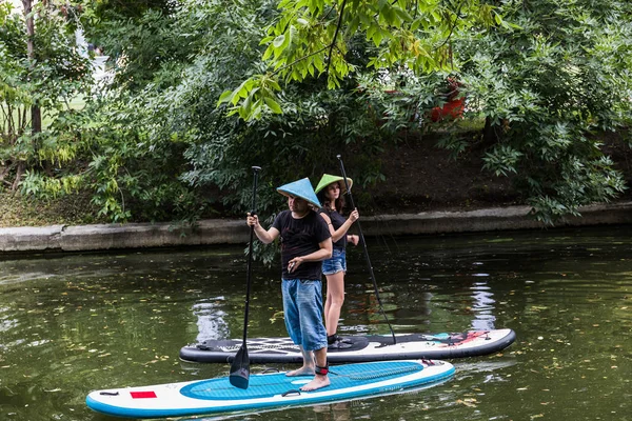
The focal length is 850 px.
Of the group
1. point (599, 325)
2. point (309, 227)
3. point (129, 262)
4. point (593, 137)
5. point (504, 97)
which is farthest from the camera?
point (593, 137)

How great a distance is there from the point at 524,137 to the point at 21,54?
37.3ft

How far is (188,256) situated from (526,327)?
7.69 metres

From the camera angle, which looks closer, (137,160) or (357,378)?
(357,378)

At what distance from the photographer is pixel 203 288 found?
479 inches

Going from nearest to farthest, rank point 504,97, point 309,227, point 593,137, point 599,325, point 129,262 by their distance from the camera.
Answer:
1. point 309,227
2. point 599,325
3. point 504,97
4. point 129,262
5. point 593,137

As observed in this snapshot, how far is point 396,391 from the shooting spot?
7039 millimetres

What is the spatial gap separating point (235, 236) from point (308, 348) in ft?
30.5

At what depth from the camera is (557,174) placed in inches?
528

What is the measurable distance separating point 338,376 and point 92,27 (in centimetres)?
1269

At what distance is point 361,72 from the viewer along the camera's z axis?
12.9m

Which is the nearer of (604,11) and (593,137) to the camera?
(604,11)

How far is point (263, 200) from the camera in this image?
43.1 ft

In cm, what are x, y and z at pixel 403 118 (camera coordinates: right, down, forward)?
(128, -134, 1240)

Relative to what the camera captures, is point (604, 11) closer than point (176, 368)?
No

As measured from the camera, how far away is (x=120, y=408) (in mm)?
6500

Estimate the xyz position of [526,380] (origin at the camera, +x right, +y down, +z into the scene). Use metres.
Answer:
(1.76, 1.43, 7.15)

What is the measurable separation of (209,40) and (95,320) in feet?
14.7

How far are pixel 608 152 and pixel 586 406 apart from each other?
12.8 m

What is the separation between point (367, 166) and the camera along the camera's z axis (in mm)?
13914

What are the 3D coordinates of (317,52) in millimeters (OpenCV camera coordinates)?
(11, -1149, 6176)

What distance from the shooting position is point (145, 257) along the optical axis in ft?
50.2

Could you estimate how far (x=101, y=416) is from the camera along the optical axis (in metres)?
6.71
